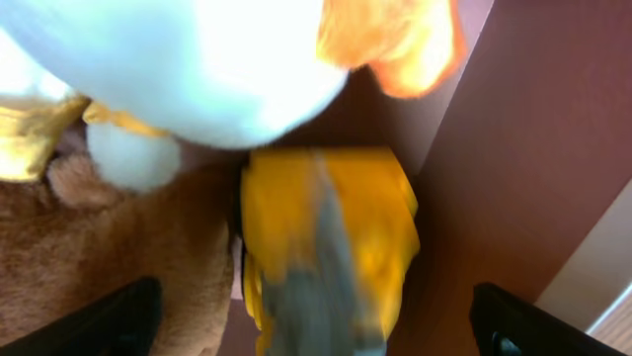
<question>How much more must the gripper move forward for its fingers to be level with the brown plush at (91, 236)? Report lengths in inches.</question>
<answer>0.3 inches</answer>
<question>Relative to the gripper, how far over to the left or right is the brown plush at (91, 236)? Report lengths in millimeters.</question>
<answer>68 millimeters to the left</answer>
